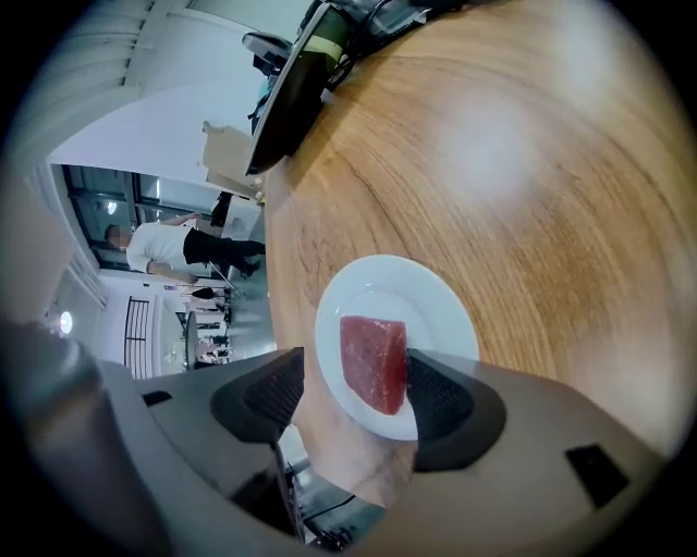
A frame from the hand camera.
### Locate a plate and estimate the distance from the camera (inches).
(436, 299), 3.8 inches

